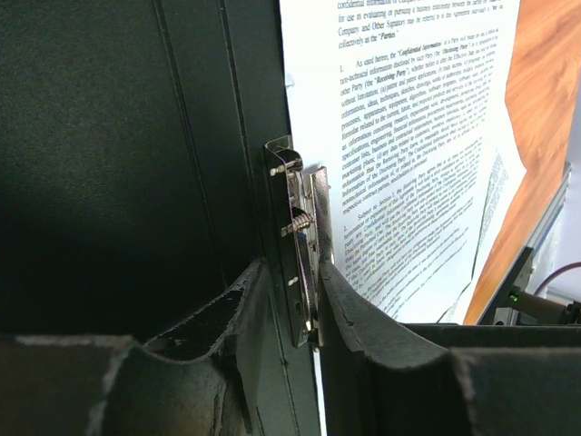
What's the length of the vector from the spot at pixel (0,349) to the spot at pixel (310,60)? (in inches) Number only.
Answer:
5.1
What's the z-distance of the spot at pixel (0,349) from the camera? (in inches) Number only.
Answer:
1.3
What's the depth of the spot at pixel (247,52) in this frame? (in inches) Number only.
Answer:
4.7
depth from camera for the spot at pixel (287,188)
(in inches) Number only.
Answer:
5.6
Distance of the spot at pixel (245,353) from the lens? (in inches) Number only.
Answer:
3.3
How far apart, point to point, are the spot at pixel (354,153) and the spot at pixel (544,156)? (in inches) Number only.
Answer:
15.9
Judging from the image, how far is the spot at pixel (245,353) from the spot at pixel (247,52)? (in inches) Number only.
Answer:
3.4
Order the spot at pixel (354,153) and the spot at pixel (310,60) by distance to the camera: which is closest?
Answer:
spot at pixel (310,60)
